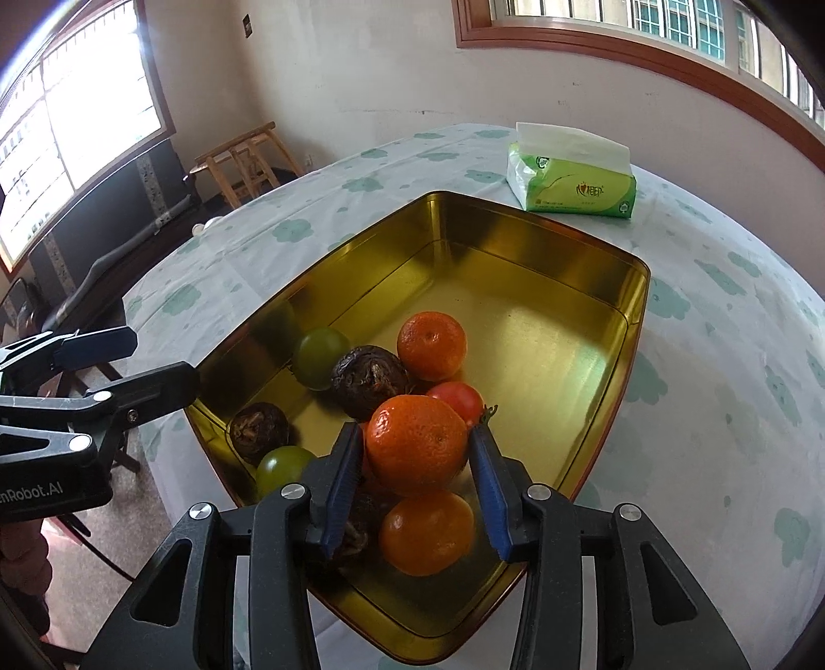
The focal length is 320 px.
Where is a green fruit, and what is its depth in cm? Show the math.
Pixel: (319, 350)
Endpoints: (303, 384), (333, 329)
Size in the image = √((333 - 303)² + (384 - 329)²) = 63 px
Actual size ≈ 3.5 cm
Distance from the camera = focal length × actual size / size in the image = 320 × 3.5 / 63 = 17.8 cm
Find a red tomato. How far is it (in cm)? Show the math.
Pixel: (457, 394)
Endpoints: (440, 383), (481, 415)
Size in the image = √((481 - 440)² + (415 - 383)²) = 52 px
Actual size ≈ 2.4 cm
Distance from the camera = focal length × actual size / size in the image = 320 × 2.4 / 52 = 14.8 cm
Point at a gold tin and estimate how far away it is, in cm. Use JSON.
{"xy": [548, 303], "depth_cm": 20.8}
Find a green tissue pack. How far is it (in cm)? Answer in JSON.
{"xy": [560, 168], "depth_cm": 25.2}
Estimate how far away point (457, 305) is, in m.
0.216
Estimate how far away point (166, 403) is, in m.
0.093
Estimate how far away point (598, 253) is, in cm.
17.7
